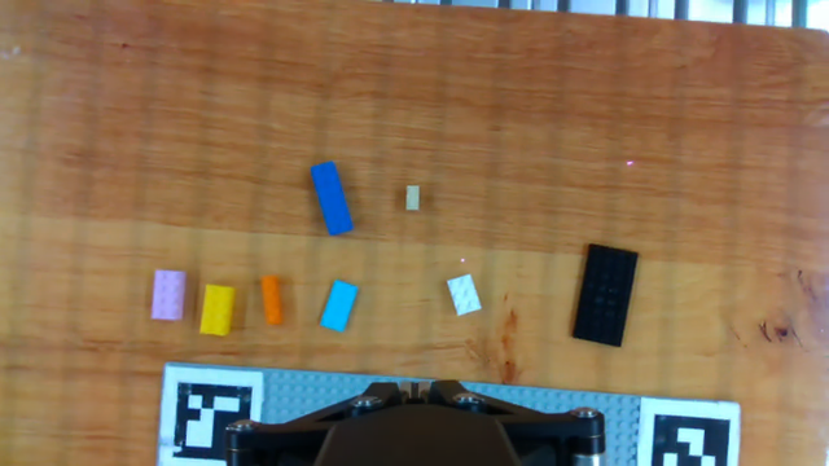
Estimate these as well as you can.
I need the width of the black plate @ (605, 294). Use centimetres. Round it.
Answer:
approximately 3 cm
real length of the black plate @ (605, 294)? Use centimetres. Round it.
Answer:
approximately 6 cm
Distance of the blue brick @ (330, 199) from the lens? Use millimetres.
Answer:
approximately 390 mm
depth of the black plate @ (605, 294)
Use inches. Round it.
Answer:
approximately 15 in
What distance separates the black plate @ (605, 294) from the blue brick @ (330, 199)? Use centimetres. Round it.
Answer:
approximately 19 cm
